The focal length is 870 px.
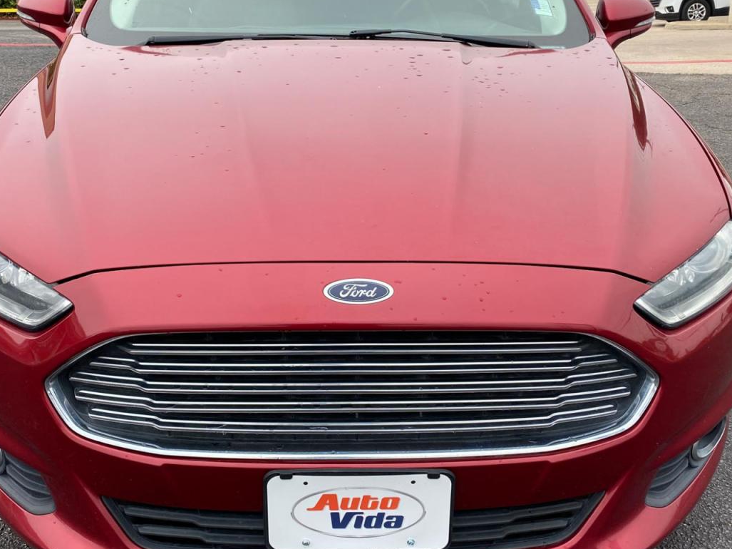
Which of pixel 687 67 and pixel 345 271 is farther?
pixel 687 67

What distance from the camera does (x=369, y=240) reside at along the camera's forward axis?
1573 mm

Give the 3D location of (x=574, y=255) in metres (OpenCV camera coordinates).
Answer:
(0.38, -0.03, 1.57)

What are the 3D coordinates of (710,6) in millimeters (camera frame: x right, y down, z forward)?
(8660, -6753, 21661)

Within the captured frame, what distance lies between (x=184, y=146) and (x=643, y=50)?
468 inches

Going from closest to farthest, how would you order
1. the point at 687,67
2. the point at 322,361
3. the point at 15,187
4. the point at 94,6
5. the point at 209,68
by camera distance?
1. the point at 322,361
2. the point at 15,187
3. the point at 209,68
4. the point at 94,6
5. the point at 687,67

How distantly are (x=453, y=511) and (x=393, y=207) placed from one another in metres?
0.57

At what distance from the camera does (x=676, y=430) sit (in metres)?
1.59

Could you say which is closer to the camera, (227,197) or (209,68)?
(227,197)

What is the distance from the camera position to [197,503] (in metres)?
1.50

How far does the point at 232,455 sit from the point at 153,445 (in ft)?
0.46

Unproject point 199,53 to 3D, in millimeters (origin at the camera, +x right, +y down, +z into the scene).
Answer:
(-461, -610, 2373)

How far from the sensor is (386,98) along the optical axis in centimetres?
209

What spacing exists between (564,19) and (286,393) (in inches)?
68.8

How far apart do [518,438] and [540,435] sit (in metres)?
0.04

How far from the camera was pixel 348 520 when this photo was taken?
1.51m

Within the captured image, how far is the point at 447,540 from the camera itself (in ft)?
5.03

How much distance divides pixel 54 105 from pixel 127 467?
101cm

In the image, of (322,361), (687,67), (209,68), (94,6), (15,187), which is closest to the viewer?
(322,361)

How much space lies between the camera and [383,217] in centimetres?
163

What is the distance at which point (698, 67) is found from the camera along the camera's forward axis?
9.89m

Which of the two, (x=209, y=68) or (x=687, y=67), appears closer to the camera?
(x=209, y=68)

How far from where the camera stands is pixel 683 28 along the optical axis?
18.2m
